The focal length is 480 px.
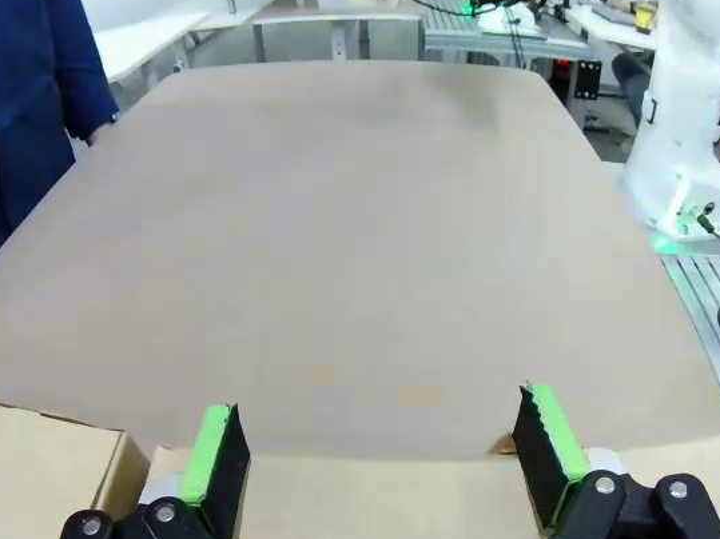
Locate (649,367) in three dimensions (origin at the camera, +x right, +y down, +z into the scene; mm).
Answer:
(186, 61, 267)

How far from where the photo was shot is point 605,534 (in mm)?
71

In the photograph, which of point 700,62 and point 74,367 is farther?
point 700,62

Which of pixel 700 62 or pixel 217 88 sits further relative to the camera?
pixel 217 88

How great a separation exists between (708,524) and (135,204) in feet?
1.492

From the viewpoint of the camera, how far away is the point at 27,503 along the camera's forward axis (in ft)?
0.393

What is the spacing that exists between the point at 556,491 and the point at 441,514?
0.044 metres

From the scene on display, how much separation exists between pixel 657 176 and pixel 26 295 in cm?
71.9

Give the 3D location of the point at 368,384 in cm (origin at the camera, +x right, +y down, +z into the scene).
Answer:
(0.5, 6.5, 26.7)

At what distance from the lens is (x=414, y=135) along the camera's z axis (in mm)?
492

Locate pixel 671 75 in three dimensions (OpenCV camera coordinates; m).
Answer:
(0.388, -0.246, 0.484)

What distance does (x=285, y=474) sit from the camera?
0.469 feet

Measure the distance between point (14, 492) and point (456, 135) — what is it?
0.484m

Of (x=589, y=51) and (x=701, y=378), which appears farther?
(x=589, y=51)

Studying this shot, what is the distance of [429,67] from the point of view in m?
0.666

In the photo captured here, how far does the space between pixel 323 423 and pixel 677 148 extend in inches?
22.20

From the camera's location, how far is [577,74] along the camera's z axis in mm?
1459

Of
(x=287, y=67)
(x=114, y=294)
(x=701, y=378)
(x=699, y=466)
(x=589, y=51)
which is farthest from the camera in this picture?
(x=589, y=51)

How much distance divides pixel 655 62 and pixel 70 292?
2.278ft

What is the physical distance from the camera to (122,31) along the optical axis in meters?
1.172

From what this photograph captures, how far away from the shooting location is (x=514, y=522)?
0.411ft

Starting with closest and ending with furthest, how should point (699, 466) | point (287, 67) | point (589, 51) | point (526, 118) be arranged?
point (699, 466), point (526, 118), point (287, 67), point (589, 51)

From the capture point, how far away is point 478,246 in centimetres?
35.6
